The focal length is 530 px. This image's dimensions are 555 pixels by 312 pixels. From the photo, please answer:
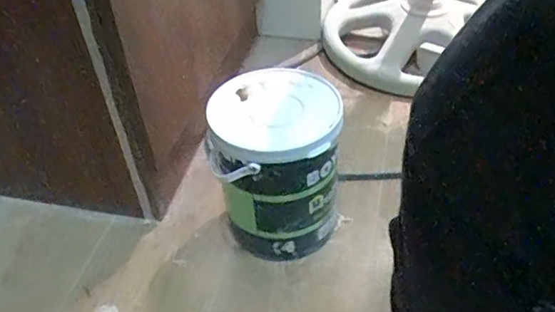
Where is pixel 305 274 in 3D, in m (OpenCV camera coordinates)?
(0.039, 0.166, 0.737)

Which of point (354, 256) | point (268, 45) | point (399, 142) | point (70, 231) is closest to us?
point (354, 256)

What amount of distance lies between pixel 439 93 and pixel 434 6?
0.900 meters

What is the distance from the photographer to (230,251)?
776 mm

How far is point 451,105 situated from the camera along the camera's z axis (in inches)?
13.00

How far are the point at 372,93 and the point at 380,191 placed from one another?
0.984ft

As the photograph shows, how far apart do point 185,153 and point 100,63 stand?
10.64 inches

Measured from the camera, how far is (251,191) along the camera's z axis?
26.15 inches

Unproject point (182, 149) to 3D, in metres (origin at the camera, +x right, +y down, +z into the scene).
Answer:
(-0.158, -0.011, 0.883)

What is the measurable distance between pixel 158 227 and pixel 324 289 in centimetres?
27.9

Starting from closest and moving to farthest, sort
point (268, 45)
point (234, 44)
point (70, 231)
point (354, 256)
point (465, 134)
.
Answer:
point (465, 134), point (354, 256), point (70, 231), point (234, 44), point (268, 45)

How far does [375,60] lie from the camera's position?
111.6cm

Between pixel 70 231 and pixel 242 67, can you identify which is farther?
pixel 242 67

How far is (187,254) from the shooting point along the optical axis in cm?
77.9

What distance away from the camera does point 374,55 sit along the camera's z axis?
1.123 m

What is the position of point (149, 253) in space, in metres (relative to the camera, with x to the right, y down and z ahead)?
(-0.190, 0.145, 0.782)

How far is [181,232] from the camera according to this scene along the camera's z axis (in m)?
0.810

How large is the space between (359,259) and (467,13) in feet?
2.370

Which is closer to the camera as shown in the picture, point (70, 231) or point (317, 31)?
point (70, 231)

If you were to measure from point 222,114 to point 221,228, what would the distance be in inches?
8.43

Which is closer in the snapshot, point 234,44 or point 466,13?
point 234,44

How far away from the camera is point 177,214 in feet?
2.763

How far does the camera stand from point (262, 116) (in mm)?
677
